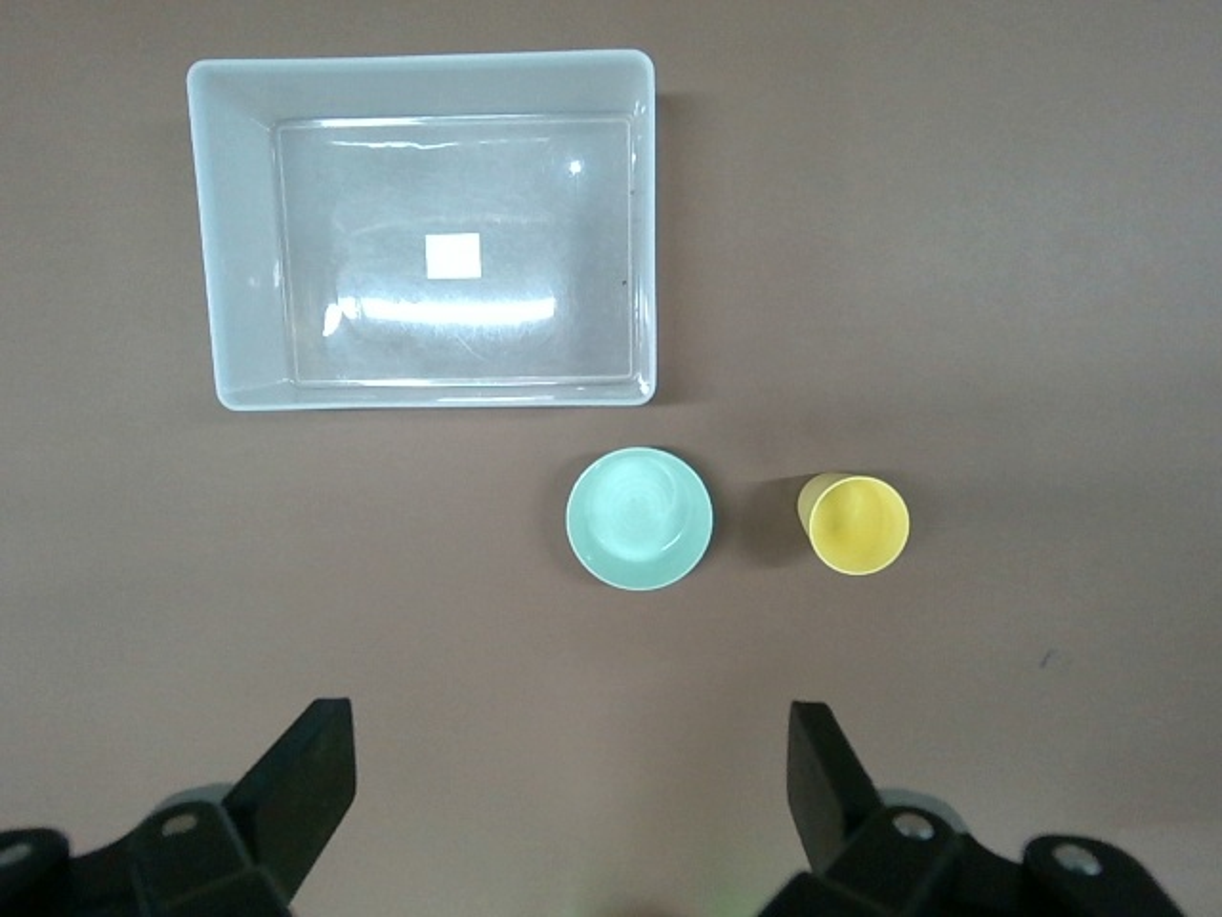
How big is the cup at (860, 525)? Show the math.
Actual span ≈ 8.3 cm
Opposite edges: (800, 525), (909, 525)
Span in pixels = 909 − 800 = 109 px
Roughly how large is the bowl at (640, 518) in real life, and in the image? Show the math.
Actual span ≈ 12.7 cm
Opposite edges: (566, 519), (715, 519)
Span in pixels = 715 − 566 = 149 px
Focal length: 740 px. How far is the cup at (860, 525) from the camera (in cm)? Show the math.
Depth = focal length × actual span ÷ span in pixels = 740 × 8.3 ÷ 109 = 56.3 cm
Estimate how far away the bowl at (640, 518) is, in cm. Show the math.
Depth = focal length × actual span ÷ span in pixels = 740 × 12.7 ÷ 149 = 63.1 cm
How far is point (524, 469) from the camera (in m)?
0.641
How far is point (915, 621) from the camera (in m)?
0.659
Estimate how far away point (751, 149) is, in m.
0.598
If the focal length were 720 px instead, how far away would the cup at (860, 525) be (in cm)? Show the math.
Depth = focal length × actual span ÷ span in pixels = 720 × 8.3 ÷ 109 = 54.8 cm
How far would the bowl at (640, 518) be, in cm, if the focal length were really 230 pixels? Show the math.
Depth = focal length × actual span ÷ span in pixels = 230 × 12.7 ÷ 149 = 19.6 cm
